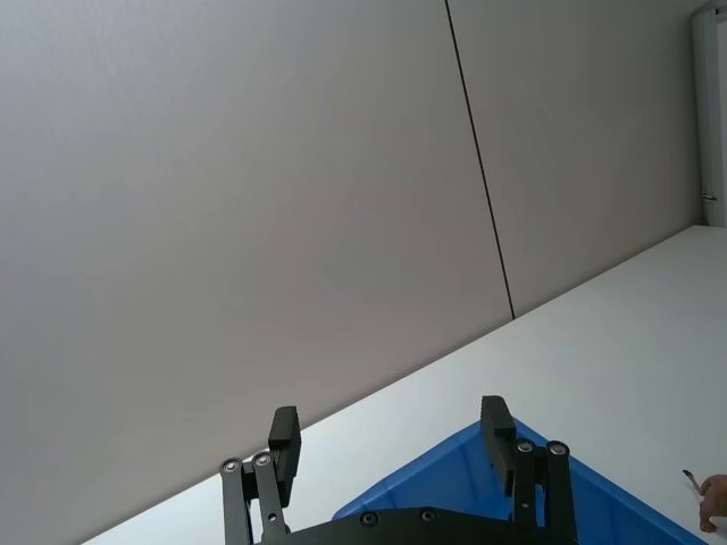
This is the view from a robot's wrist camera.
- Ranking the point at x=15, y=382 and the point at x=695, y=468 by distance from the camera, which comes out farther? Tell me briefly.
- The point at x=15, y=382 is deeper.
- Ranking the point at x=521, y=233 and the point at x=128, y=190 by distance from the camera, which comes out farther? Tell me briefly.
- The point at x=521, y=233 is deeper.
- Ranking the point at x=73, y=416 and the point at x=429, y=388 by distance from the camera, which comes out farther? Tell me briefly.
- The point at x=429, y=388 is deeper.
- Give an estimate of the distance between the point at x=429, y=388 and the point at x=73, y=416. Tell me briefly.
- Best guess: 414 mm.
